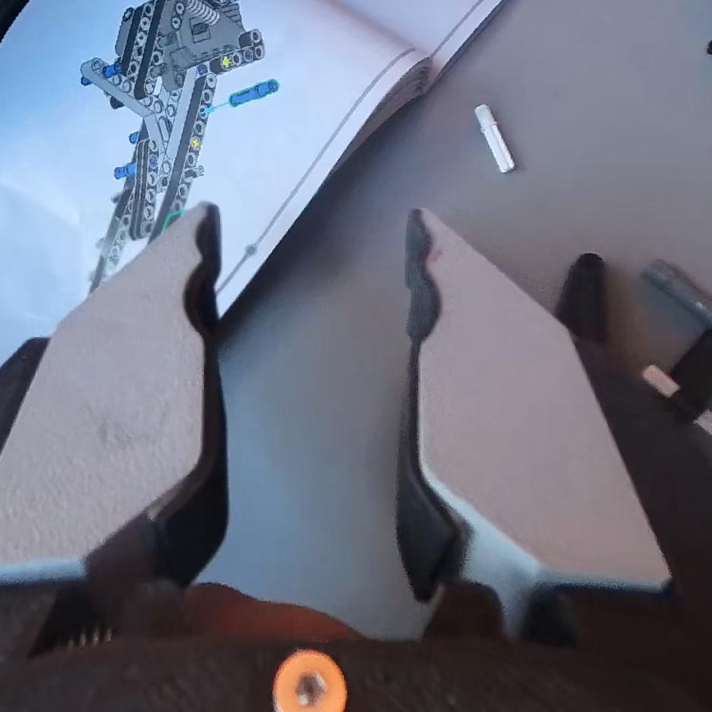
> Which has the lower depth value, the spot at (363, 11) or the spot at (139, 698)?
The spot at (139, 698).
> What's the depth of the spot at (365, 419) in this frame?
18.0 centimetres.
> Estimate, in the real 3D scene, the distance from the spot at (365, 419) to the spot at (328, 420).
1.1 centimetres.
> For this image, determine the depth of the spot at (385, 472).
17.8 centimetres.
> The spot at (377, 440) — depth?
17.9 centimetres.
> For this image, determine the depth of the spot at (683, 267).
19.2 centimetres.
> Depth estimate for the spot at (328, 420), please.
18.0 centimetres.
